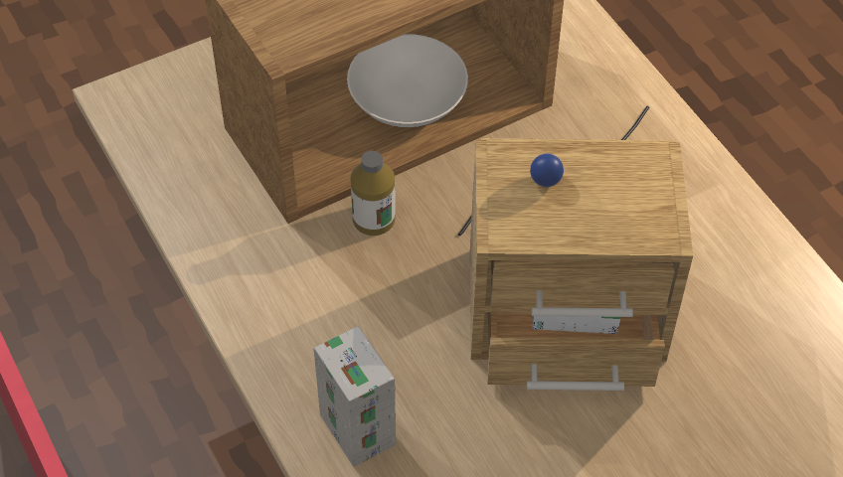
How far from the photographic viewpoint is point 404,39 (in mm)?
2363

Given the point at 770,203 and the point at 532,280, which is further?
the point at 770,203

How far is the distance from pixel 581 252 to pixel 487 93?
0.53 metres

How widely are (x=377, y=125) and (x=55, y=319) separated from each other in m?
0.94

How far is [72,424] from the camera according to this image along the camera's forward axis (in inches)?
109.93

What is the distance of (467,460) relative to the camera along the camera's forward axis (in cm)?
199.9

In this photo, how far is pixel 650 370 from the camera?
201.6cm

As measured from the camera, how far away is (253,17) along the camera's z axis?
2047 millimetres

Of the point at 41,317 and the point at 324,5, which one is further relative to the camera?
the point at 41,317

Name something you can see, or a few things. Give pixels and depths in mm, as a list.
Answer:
- bowl (408,80): 2368 mm
- bottle (373,195): 2141 mm

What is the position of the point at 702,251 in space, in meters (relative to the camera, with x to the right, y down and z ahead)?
(0.405, 0.019, 2.203)

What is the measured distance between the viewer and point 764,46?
11.047 ft

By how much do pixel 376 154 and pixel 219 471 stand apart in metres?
0.86

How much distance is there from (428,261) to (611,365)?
329 millimetres

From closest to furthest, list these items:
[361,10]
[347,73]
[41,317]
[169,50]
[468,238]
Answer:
[361,10]
[468,238]
[347,73]
[41,317]
[169,50]

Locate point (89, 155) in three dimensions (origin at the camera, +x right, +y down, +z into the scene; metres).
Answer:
(-0.689, -0.172, 3.172)

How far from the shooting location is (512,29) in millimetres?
2339

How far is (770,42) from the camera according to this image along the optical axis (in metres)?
3.38
